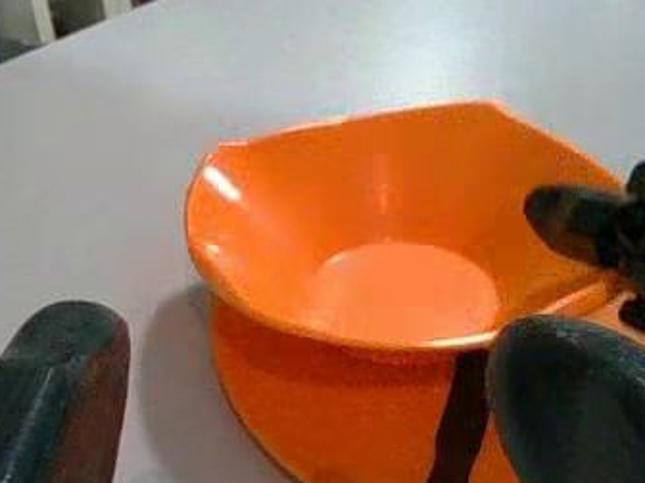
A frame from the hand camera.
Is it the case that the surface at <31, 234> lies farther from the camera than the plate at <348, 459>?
yep
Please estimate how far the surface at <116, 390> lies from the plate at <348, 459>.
19.6 cm
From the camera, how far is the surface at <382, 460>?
27.6 cm
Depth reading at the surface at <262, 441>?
28.4 cm
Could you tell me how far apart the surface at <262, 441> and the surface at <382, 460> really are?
4.4 cm
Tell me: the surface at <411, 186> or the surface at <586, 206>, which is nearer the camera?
the surface at <586, 206>
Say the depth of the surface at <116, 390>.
9.4 cm
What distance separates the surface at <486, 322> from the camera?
33.9 cm
